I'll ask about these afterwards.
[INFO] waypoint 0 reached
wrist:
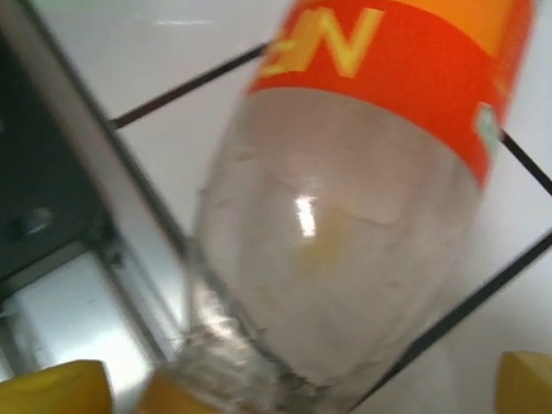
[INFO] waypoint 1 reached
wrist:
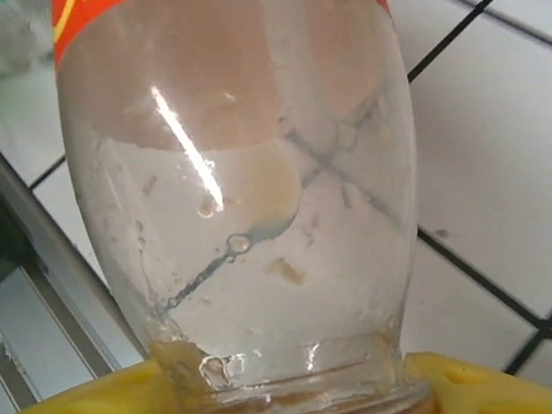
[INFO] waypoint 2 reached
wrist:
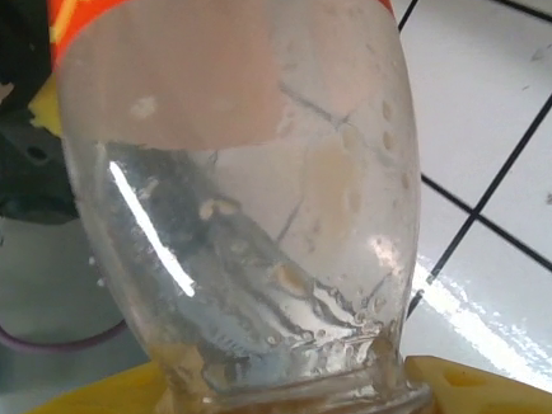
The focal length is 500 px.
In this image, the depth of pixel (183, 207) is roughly 6.5 centimeters.
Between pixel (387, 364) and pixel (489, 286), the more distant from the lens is pixel (489, 286).
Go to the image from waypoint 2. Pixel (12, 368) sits 66.1 centimeters from the camera.
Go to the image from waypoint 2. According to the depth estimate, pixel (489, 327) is 25.3 centimeters from the camera.
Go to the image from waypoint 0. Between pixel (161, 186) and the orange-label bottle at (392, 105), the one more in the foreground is the orange-label bottle at (392, 105).
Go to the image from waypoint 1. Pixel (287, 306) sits 6.7 centimeters from the camera.
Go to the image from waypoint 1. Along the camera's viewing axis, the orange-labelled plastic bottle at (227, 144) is 6.6 centimeters out.
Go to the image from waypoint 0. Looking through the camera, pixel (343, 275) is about 8.7 centimeters away.
